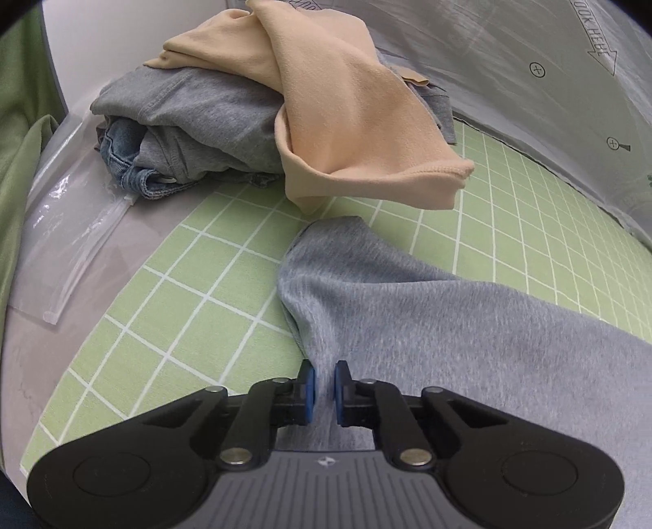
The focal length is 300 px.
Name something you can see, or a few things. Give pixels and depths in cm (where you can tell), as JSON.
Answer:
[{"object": "grey sweatpants", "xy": [428, 309]}, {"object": "green grid mat", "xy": [195, 293], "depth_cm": 17.3}]

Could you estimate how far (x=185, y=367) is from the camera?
14.8 cm

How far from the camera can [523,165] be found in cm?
37.7

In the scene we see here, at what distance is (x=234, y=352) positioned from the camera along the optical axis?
0.517ft

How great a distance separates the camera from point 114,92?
0.155 meters

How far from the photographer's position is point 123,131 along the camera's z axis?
6.49 inches

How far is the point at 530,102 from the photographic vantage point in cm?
31.0

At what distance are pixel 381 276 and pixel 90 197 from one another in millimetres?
236

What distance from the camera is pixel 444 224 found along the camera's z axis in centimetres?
25.2

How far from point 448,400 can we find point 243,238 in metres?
0.164

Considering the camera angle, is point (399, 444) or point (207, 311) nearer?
point (399, 444)

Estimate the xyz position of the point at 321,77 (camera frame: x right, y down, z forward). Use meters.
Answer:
(-0.003, -0.119, 0.136)

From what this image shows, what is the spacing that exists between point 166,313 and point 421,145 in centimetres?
17.6

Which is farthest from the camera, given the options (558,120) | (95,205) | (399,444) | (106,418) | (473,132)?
(473,132)

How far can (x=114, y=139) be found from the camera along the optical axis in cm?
16.6

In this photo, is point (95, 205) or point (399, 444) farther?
point (95, 205)

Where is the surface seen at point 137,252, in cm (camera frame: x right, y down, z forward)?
(-12.7, -2.8, 17.2)

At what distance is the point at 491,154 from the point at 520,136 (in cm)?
8.3
